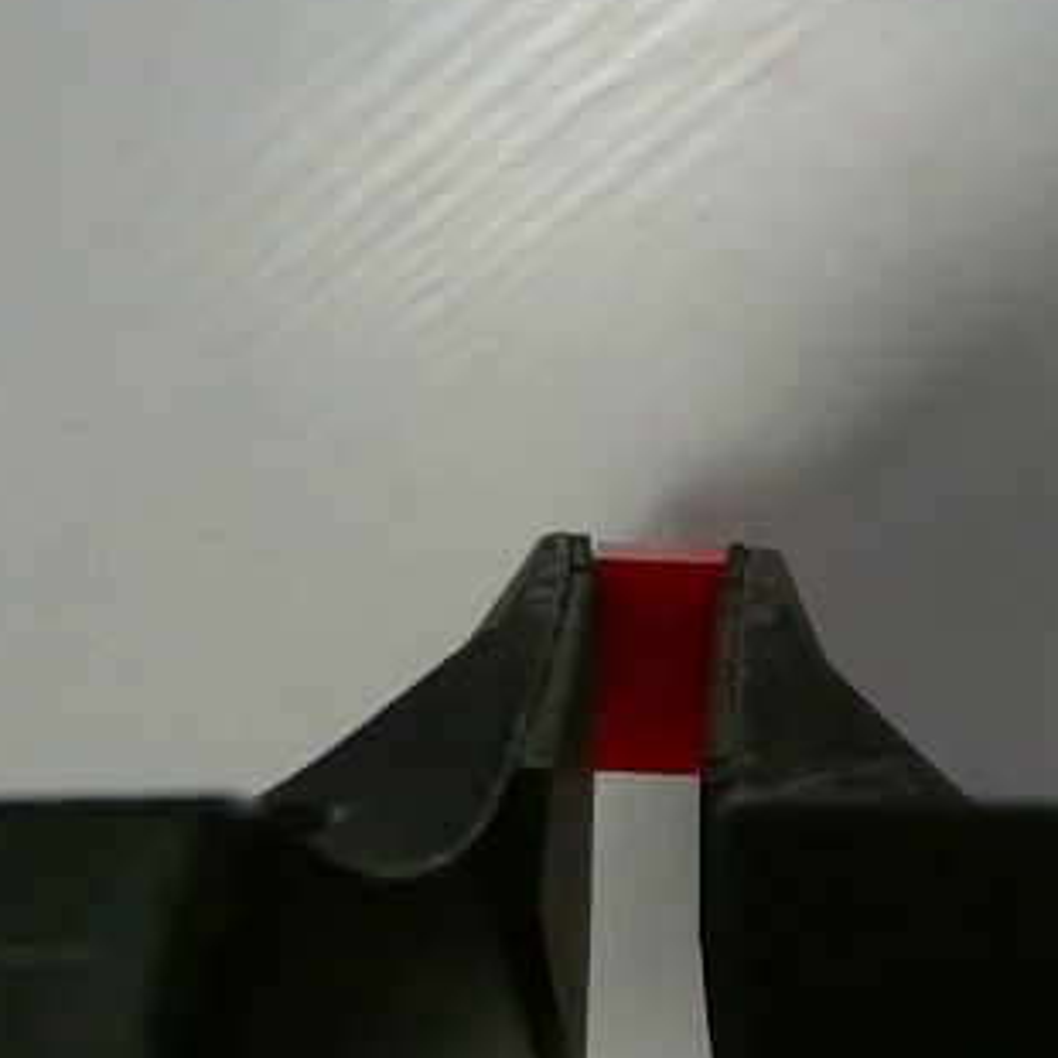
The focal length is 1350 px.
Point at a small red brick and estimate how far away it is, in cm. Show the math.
Pixel: (653, 656)
Opposite edges: (652, 774), (660, 555)
Span in the image = √((660 − 652)² + (774 − 555)²) = 219 px
Physical span ≈ 2.1 cm
Distance from the camera = focal length × physical span ÷ span in the image = 1350 × 2.1 ÷ 219 = 12.9 cm
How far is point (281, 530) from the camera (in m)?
0.184
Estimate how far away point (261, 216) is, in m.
0.175
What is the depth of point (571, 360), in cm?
17.5
